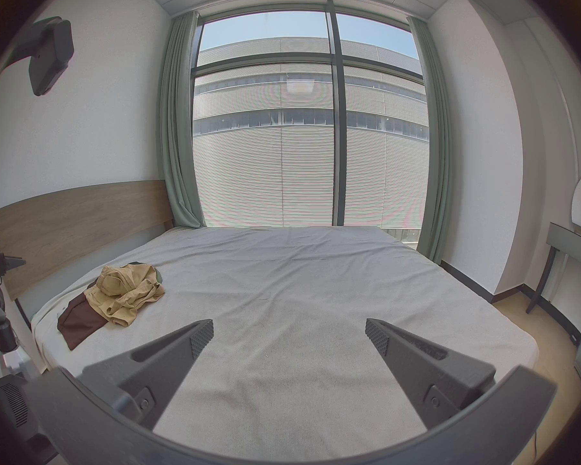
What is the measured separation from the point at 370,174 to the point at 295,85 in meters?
1.094

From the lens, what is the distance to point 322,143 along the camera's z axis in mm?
1416

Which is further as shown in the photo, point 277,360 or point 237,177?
point 237,177

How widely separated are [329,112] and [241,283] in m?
1.596

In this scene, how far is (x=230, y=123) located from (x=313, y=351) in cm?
172.7

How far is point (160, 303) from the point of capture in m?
0.466

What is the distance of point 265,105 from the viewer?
129.6 cm

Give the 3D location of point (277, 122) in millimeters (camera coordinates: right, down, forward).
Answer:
(-117, -997, 1345)

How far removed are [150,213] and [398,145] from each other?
2.285m

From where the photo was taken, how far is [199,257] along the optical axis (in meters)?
0.832

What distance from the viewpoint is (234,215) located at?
1541 mm

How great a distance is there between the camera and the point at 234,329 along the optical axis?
399mm

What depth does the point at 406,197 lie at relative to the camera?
4.602 ft

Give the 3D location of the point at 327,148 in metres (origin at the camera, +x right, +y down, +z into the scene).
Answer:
(0.341, -0.773, 1.430)

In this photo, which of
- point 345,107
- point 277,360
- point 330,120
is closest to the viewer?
point 277,360

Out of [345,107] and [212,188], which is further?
[212,188]

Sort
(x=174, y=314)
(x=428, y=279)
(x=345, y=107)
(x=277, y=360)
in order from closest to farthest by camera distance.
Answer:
1. (x=277, y=360)
2. (x=174, y=314)
3. (x=428, y=279)
4. (x=345, y=107)

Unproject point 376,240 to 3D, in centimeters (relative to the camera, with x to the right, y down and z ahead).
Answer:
(58.6, 5.3, 106.3)

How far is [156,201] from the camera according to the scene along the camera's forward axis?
3.988ft

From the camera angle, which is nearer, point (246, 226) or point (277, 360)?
point (277, 360)

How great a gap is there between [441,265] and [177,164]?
2692mm

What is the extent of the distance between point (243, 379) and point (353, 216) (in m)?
1.450

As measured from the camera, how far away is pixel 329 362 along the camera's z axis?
0.298 meters
